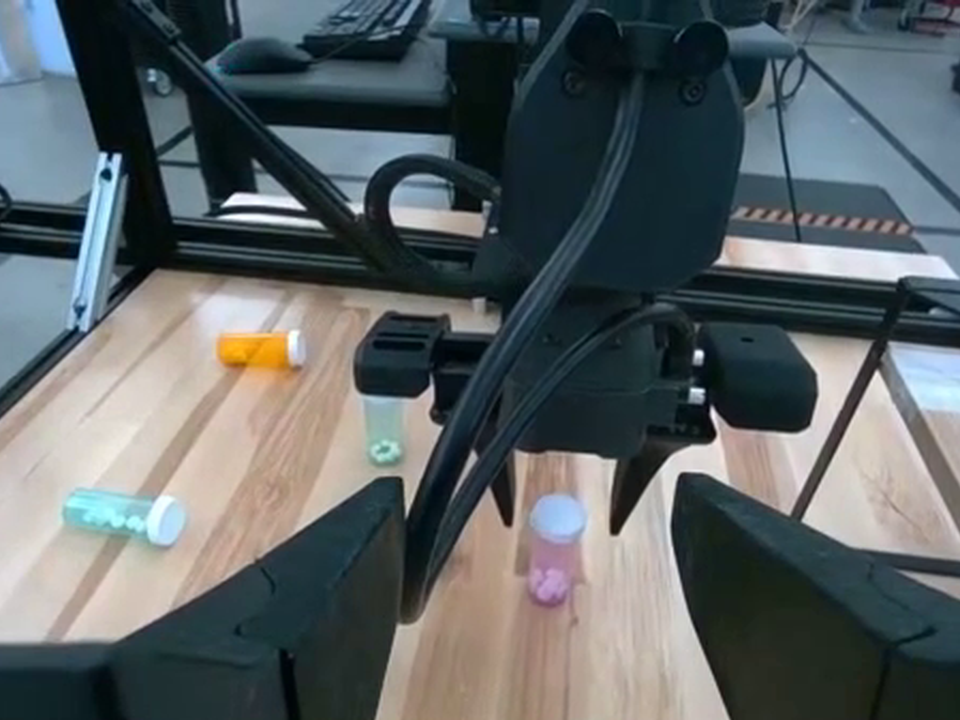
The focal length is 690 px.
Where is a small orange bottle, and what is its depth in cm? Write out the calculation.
Location: (270, 349)
Edge pixels: (217, 353), (304, 348)
Span in the image = √((304 − 217)² + (353 − 348)²) = 87 px
Real span ≈ 6.7 cm
Depth = focal length × real span / span in the image = 690 × 6.7 / 87 = 53.1 cm
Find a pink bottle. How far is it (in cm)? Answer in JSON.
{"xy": [556, 515], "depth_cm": 34.0}
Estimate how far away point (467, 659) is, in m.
0.346
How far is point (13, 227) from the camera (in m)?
0.665
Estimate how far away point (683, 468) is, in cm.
45.8
